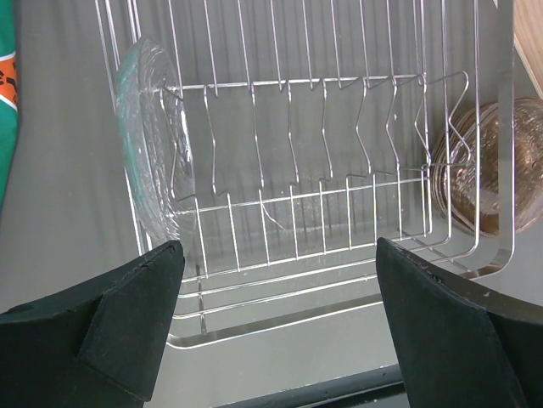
> What is the Euclidean distance from the gripper fingertips to the dish rack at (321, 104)?
A: 0.398 m
B: 0.142 m
C: 0.237 m
C: 0.237 m
